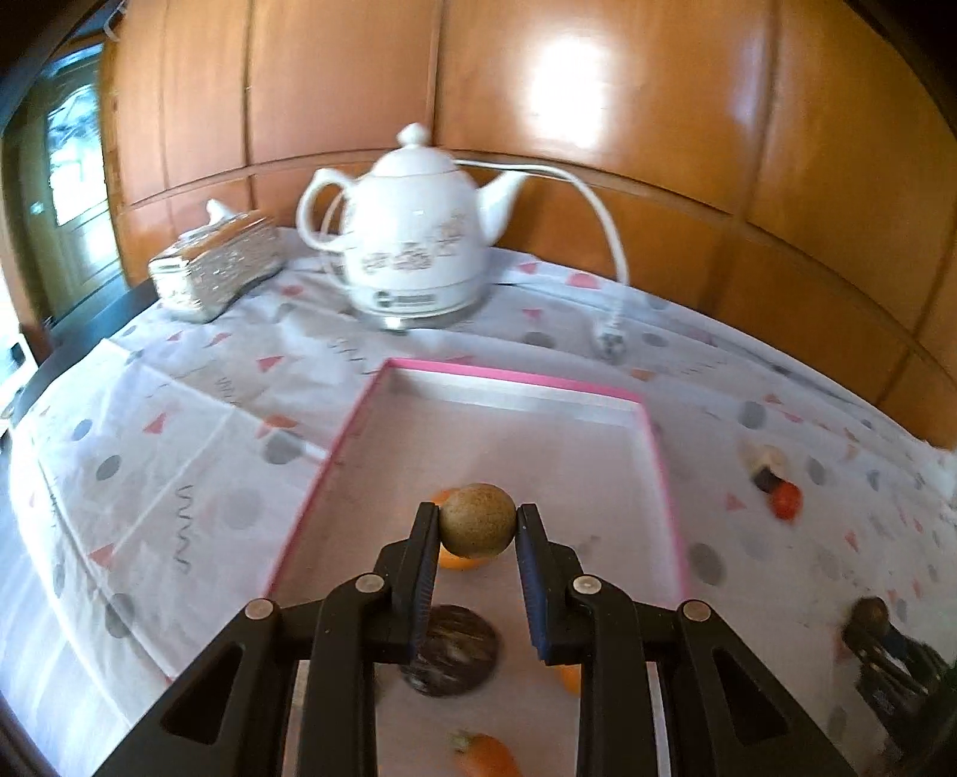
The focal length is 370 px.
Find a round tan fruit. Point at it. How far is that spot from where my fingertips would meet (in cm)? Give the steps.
Where the fingertips would meet: at (474, 511), depth ≈ 13.1 cm
Round tan fruit: at (477, 520), depth ≈ 10.9 cm
Ahead = object depth − fingertip depth = 10.9 − 13.1 = -2.2 cm
Right of the fingertips ≈ 0.1 cm
Down from the fingertips ≈ -0.3 cm
Straight-line distance = √(ahead² + right² + down²) = √((-2.2)² + 0.1² + (-0.3)²) = 2.2 cm
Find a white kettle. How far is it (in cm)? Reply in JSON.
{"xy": [413, 239], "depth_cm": 28.9}
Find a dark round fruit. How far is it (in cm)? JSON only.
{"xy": [450, 649], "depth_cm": 12.5}
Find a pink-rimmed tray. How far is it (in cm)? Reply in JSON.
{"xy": [515, 375], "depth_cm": 25.5}
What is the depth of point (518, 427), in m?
0.252
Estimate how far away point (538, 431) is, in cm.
25.0
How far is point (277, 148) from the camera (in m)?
0.425
